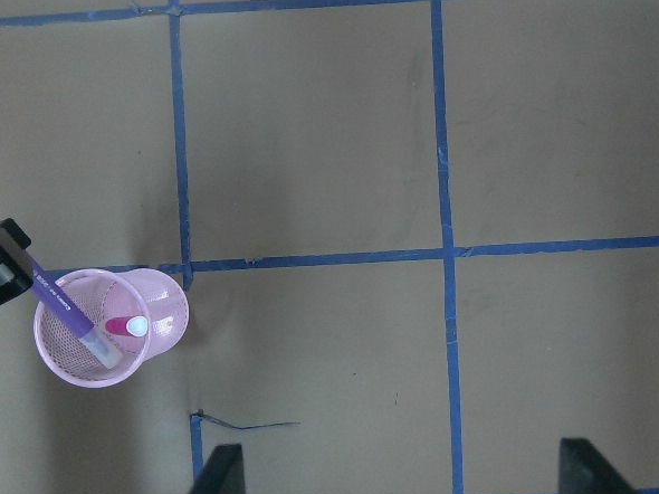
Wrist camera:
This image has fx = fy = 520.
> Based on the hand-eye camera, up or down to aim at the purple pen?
up
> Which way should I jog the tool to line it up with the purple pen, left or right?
left
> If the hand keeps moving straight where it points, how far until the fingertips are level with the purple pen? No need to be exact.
0.20 m
